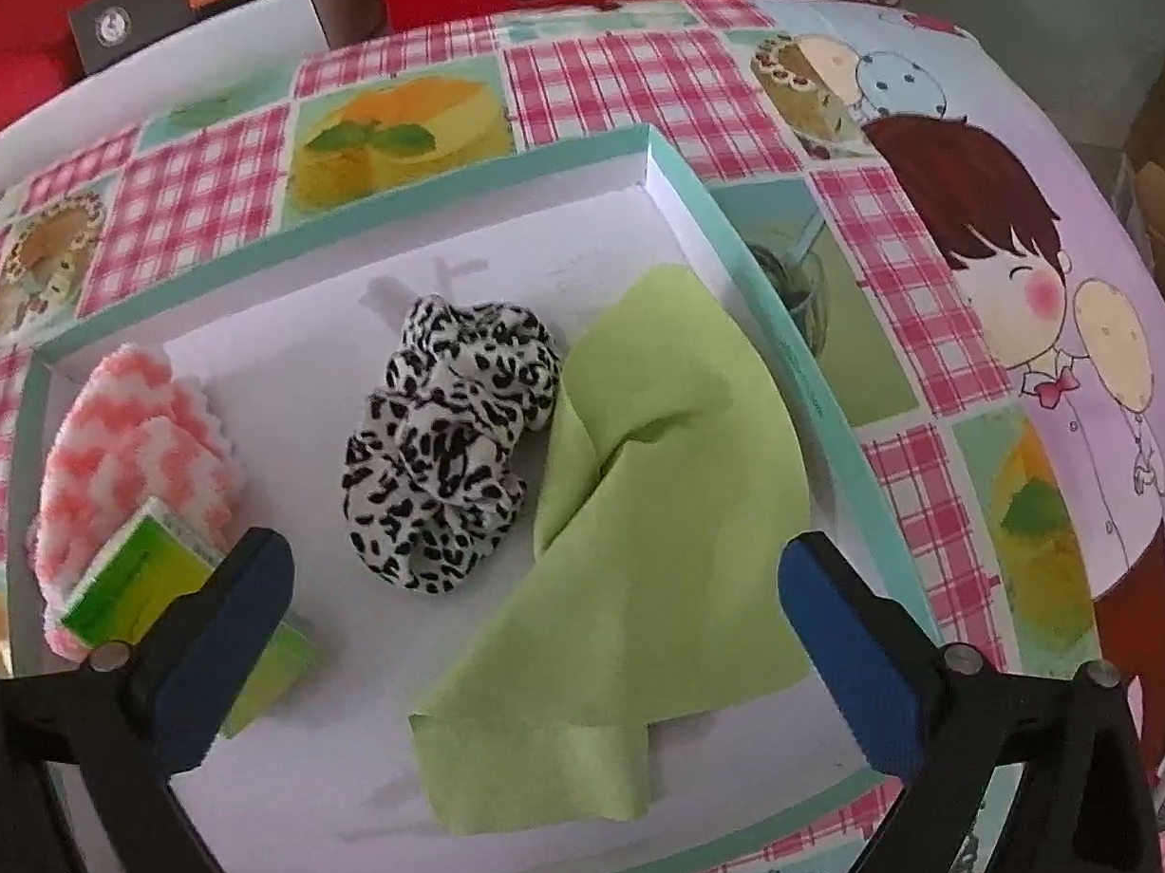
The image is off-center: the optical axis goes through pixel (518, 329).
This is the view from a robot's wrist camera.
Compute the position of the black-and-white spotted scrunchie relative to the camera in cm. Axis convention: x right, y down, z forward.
-2.1, 2.1, 15.1
